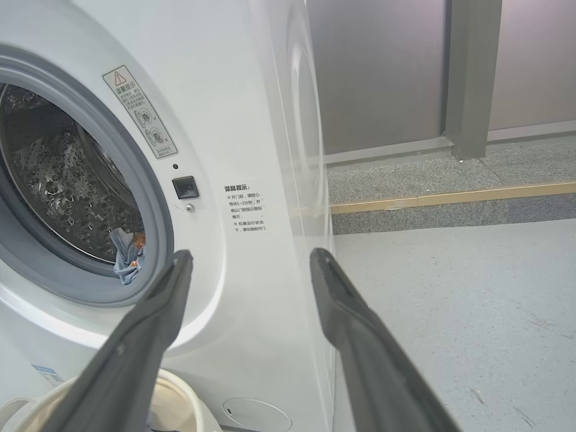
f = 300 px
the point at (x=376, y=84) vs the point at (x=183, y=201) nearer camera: the point at (x=183, y=201)
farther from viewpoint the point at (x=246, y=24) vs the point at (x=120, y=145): the point at (x=120, y=145)
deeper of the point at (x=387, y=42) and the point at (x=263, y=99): the point at (x=387, y=42)
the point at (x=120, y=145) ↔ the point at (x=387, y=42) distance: 104.6cm
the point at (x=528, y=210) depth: 91.4cm
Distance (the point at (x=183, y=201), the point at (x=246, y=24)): 16.9cm
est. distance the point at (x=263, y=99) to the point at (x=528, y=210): 99.6cm
